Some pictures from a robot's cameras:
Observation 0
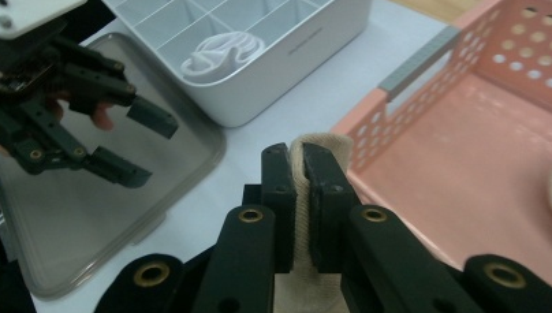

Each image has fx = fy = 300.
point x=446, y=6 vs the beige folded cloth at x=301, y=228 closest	The beige folded cloth at x=301, y=228.
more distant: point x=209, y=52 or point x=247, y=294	Point x=209, y=52.
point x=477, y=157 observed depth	26cm.
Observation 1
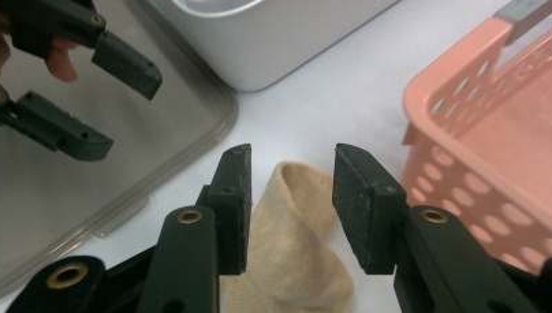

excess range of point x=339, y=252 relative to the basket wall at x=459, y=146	7cm.
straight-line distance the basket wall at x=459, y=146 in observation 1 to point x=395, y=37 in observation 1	17cm.
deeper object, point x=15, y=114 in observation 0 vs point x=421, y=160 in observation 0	Point x=421, y=160 in observation 0.
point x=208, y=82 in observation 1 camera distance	25cm.
